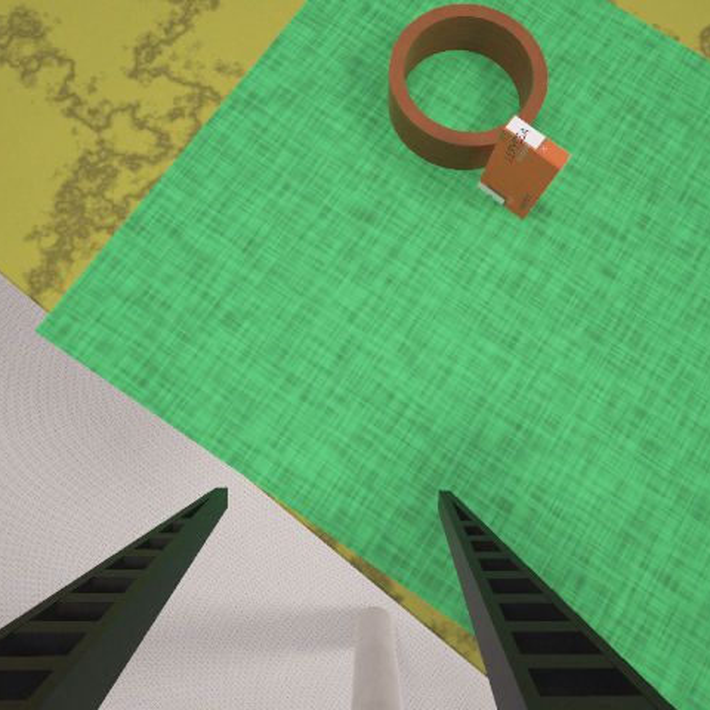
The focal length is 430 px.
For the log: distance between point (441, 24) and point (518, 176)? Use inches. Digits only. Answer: 4.4
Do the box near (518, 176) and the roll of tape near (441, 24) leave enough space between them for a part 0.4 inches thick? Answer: no
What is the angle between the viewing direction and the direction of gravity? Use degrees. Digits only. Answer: 9
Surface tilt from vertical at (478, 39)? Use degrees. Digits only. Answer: 0
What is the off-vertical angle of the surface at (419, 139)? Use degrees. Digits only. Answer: 0
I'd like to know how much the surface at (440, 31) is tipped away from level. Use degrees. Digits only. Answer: 90
